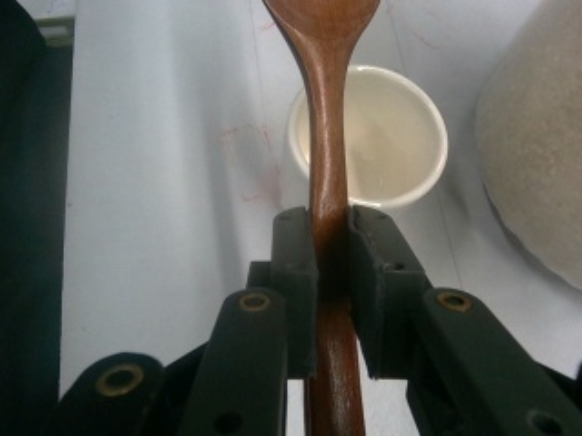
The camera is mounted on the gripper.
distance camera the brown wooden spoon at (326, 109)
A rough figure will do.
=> ~4 inches.
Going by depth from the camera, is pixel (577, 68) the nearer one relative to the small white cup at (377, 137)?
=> Yes.
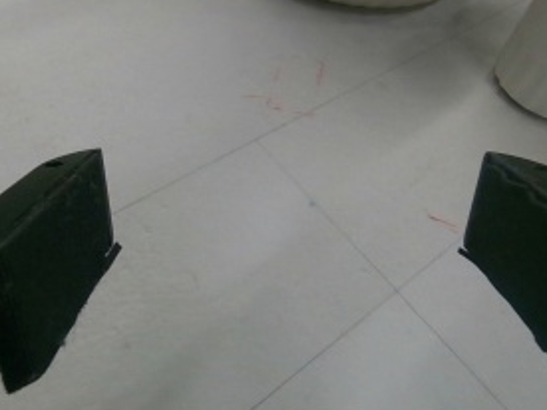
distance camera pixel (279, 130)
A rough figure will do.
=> ~8 inches.
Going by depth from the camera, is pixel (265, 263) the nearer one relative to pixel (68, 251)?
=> No.
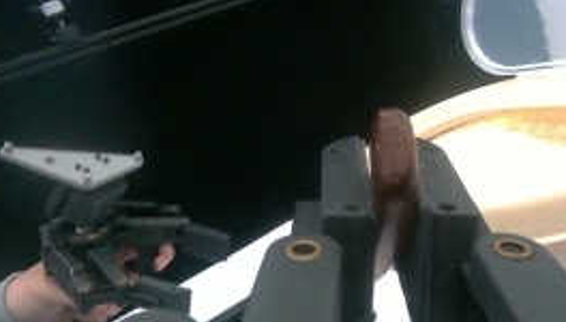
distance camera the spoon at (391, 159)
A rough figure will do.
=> ~3 inches.
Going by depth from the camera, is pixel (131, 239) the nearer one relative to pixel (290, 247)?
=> No.
